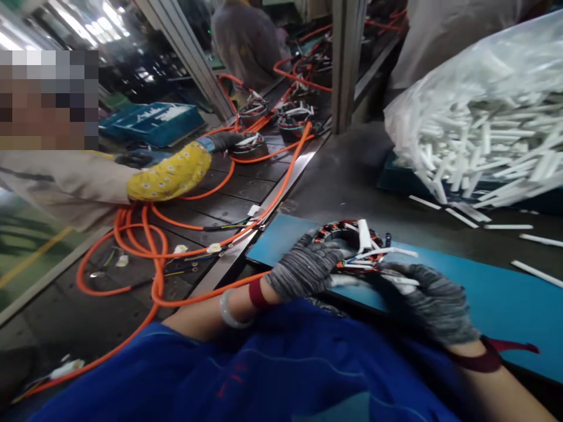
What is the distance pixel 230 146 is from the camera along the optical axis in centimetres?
53.6

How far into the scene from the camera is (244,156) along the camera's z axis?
57.6 cm

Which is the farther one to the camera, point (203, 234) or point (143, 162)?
point (143, 162)

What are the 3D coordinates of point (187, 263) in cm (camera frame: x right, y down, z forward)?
(-23.2, 17.3, 44.2)

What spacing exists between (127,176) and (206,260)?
0.348 metres

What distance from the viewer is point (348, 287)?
33.0cm

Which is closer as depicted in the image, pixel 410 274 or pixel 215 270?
pixel 410 274

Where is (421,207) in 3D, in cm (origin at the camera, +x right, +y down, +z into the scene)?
(30.5, -0.9, 41.5)

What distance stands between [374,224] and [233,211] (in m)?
0.357

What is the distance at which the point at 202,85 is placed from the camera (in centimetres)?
70.2

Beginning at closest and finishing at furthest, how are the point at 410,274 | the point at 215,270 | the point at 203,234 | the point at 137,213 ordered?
the point at 410,274 → the point at 215,270 → the point at 203,234 → the point at 137,213

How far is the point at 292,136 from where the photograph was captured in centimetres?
63.8

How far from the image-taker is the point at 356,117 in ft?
2.725

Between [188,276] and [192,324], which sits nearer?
[192,324]

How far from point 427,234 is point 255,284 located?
34.4cm

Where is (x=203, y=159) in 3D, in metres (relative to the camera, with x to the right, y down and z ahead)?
(-0.220, -0.190, 0.508)

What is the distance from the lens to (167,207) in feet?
1.886

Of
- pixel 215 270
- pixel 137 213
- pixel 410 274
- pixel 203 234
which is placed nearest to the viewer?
pixel 410 274

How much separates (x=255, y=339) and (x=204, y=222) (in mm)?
368

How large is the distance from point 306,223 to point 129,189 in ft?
1.529

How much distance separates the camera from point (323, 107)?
0.695 m

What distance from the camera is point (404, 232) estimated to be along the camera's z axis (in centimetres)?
37.4

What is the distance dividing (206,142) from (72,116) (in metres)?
0.442
